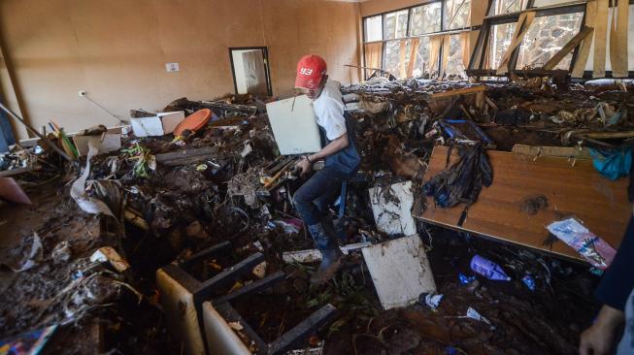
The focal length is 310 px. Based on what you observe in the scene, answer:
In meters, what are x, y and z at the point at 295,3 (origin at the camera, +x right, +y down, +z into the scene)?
(-0.70, -5.68, 10.11)

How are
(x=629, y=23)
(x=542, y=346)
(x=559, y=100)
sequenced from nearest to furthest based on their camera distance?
(x=542, y=346) → (x=559, y=100) → (x=629, y=23)

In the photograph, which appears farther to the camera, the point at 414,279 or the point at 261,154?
the point at 261,154

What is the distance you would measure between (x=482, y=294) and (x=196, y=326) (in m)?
2.14

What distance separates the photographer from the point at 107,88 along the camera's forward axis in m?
6.91

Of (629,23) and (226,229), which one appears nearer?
(226,229)

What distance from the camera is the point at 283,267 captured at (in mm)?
3031

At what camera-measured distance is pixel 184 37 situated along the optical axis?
7.85 m

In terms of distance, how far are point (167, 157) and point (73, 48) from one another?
190 inches

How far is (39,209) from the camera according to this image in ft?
9.00

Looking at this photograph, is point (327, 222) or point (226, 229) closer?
point (327, 222)

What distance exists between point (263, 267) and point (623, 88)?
18.8 ft

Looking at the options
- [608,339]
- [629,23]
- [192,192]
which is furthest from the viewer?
[629,23]

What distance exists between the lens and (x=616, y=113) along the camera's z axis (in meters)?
2.85

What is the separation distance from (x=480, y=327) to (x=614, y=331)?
4.78 ft

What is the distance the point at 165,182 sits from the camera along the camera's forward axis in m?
3.48

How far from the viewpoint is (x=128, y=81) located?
7160mm

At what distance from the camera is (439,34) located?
32.4 ft

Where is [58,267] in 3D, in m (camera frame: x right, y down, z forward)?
(-1.59, 0.55, 1.91)

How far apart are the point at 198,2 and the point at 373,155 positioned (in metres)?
7.06

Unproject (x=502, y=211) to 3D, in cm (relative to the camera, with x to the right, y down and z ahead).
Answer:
(157, 29, 263)

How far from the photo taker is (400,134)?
389 centimetres

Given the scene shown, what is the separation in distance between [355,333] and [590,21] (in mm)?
6762
